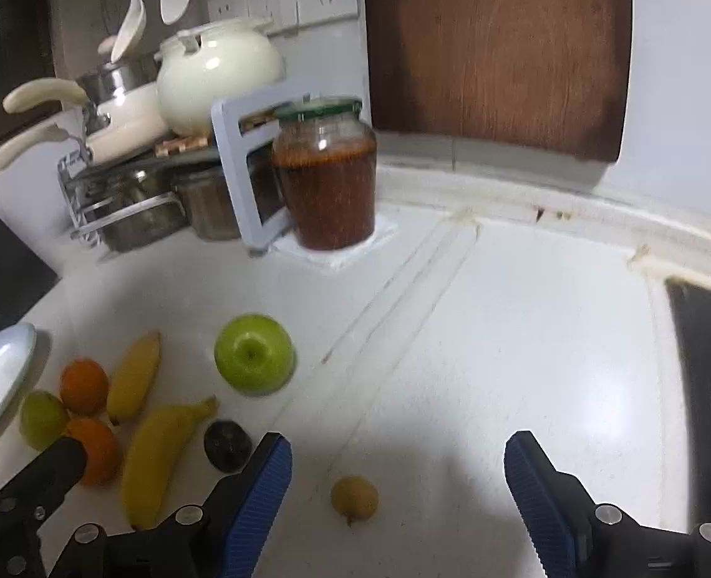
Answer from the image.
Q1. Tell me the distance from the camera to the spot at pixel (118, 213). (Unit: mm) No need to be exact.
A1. 437 millimeters.

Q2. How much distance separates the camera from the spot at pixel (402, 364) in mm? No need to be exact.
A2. 251 millimeters.

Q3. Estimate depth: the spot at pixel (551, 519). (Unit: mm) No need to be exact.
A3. 67 millimeters.

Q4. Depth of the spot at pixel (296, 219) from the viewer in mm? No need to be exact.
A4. 380 millimeters.

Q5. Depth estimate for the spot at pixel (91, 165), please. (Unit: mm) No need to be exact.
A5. 430 millimeters.

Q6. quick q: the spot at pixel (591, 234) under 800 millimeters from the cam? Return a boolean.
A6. True

